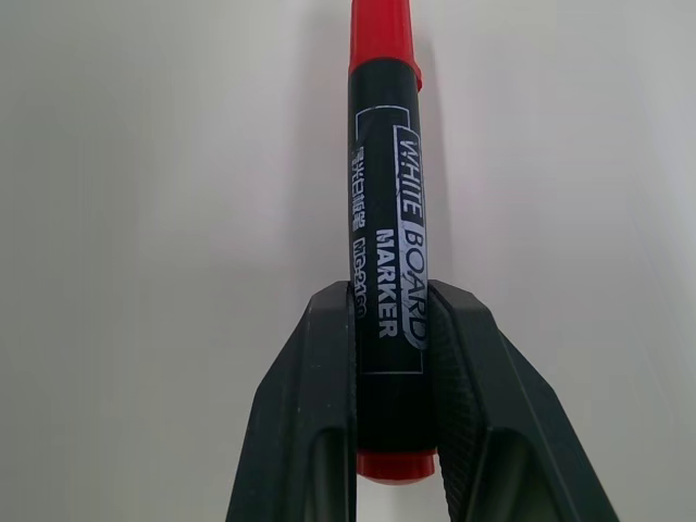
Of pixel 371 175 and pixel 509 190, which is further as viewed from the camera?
pixel 509 190

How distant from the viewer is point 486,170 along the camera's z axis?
5.05 inches

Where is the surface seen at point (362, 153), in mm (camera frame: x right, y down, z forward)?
(4, -23, 92)

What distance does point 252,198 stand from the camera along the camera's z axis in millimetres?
124

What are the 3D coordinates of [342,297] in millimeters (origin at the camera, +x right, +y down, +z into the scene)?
(0, 7, 81)

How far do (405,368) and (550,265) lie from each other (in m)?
0.068

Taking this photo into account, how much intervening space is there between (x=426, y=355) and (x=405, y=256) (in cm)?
2.0

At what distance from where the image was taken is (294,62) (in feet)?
0.452

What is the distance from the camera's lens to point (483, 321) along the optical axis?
71 millimetres

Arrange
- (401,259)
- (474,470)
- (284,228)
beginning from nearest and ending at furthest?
(474,470), (401,259), (284,228)

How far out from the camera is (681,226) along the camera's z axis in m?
0.131

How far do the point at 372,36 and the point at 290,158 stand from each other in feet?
0.138

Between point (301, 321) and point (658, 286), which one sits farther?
point (658, 286)

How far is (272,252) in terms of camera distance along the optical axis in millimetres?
118

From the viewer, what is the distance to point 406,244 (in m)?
0.086

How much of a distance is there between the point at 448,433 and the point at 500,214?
0.076 m

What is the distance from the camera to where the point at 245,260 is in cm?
11.7

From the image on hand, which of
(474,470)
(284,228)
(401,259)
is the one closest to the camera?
(474,470)

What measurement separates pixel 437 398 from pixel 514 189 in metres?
0.078

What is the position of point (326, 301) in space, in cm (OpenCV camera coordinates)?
(-0.3, 0.7, 7.9)

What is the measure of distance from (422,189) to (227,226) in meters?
0.057

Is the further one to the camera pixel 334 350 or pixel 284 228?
pixel 284 228

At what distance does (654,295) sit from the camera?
4.85 inches
